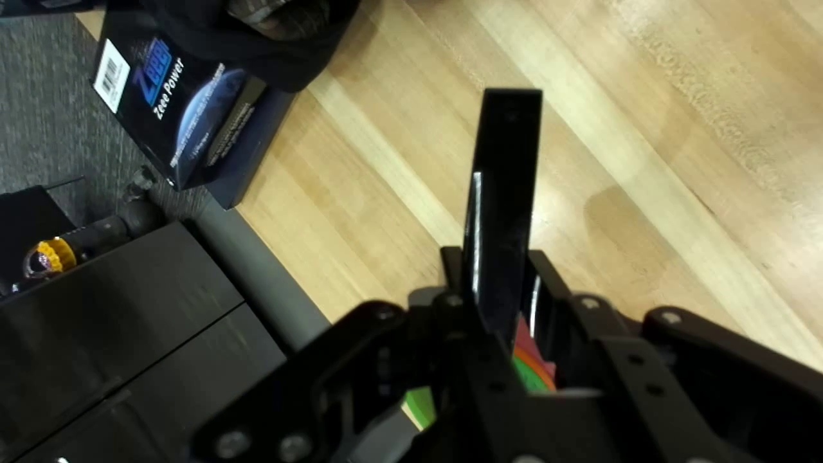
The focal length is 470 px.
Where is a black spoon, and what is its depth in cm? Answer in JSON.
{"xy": [505, 186], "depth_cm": 14.8}
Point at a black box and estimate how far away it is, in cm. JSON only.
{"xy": [173, 103], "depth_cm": 37.0}
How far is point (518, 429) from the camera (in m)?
0.073
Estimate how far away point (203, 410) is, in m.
2.162
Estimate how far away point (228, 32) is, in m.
0.266
